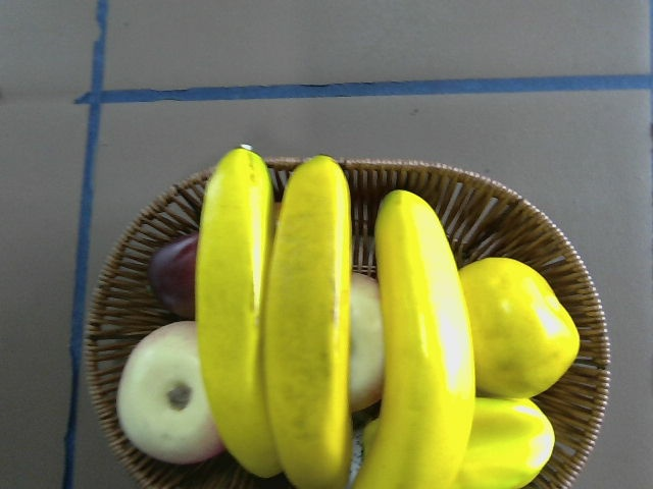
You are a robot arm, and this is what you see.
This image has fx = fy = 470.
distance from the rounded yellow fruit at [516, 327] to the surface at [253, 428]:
139 mm
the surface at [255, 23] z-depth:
352 mm
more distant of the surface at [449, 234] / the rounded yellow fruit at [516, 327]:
the surface at [449, 234]
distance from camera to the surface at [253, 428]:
227 mm
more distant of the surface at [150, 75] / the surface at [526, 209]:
the surface at [150, 75]
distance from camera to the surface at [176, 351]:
262 mm
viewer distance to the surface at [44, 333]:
356 mm
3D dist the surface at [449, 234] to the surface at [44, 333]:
307 mm
